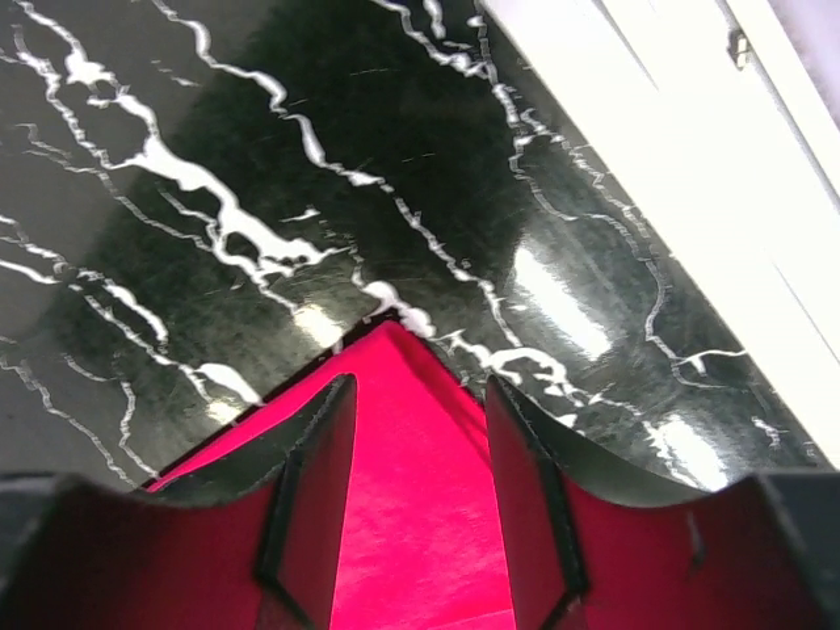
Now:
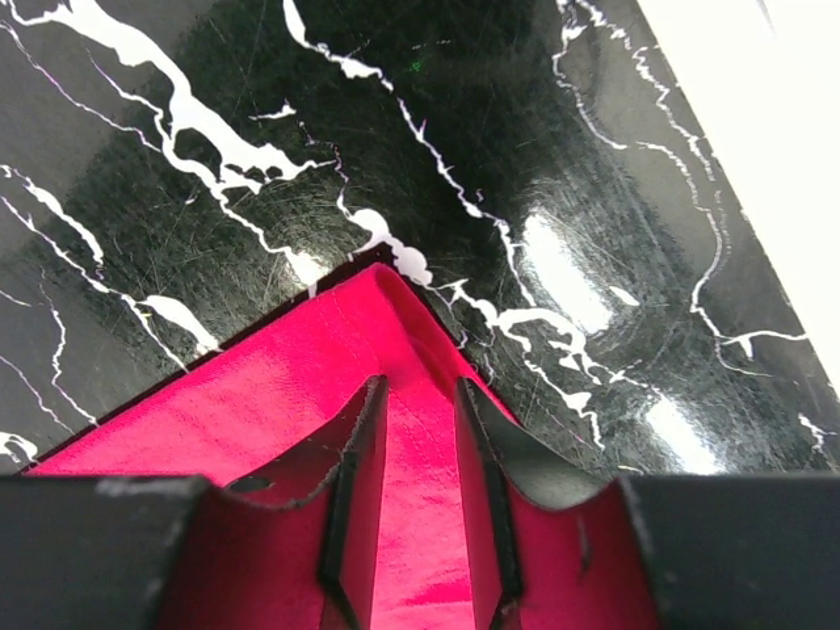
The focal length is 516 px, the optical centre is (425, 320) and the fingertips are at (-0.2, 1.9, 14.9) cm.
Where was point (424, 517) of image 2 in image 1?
[443, 535]
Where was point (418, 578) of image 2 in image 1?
[443, 594]
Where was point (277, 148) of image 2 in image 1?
[304, 242]
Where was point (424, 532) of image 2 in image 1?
[445, 548]
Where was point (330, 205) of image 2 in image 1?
[347, 281]
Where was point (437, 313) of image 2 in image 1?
[440, 358]
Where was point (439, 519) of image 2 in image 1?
[456, 536]
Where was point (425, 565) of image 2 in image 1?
[448, 581]
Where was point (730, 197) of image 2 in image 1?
[662, 248]
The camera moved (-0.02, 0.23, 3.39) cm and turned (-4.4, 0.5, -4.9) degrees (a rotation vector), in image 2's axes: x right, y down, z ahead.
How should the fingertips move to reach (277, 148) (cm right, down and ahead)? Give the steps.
In image 1: (304, 242)
Lens distortion: small
Without the rotation = (304, 242) rotated by (4.4, -0.5, 4.9) degrees = (306, 190)
Parallax in y = 190 - 148 = 42 px
Pixels from centre = 190 - 320 = -130 px
Depth = (focal length * move down - pixels from centre * move ahead) / parallax = (516 * 0.23 - (-130) * 3.39) / 42 = (118.68 - (-440.7)) / 42 = 559.38 / 42 = 13.3 cm
Right of the camera = (x - centre x) * depth / focal length = (277 - 425) * 13.3 / 516 = -3.8 cm
Down from the camera = (y - centre y) * depth / focal length = (148 - 320) * 13.3 / 516 = -4.4 cm
From the fingertips = (right, down, depth) - fingertips = (-3.8, -4.4, 13.3) - (-0.2, 1.9, 14.9) = (-3.6, -6.3, -1.6) cm
Between the fingers? no
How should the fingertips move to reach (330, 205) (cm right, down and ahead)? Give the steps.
In image 1: (347, 281)
Lens distortion: small
Without the rotation = (347, 281) rotated by (4.4, -0.5, 4.9) degrees = (347, 234)
Parallax in y = 234 - 205 = 29 px
Pixels from centre = 234 - 320 = -86 px
Depth = (focal length * move down - pixels from centre * move ahead) / parallax = (516 * 0.23 - (-86) * 3.39) / 29 = (118.68 - (-291.54)) / 29 = 410.22 / 29 = 14.1 cm
Right of the camera = (x - centre x) * depth / focal length = (330 - 425) * 14.1 / 516 = -2.6 cm
Down from the camera = (y - centre y) * depth / focal length = (205 - 320) * 14.1 / 516 = -3.1 cm
From the fingertips = (right, down, depth) - fingertips = (-2.6, -3.1, 14.1) - (-0.2, 1.9, 14.9) = (-2.4, -5.0, -0.8) cm
Between the fingers? no
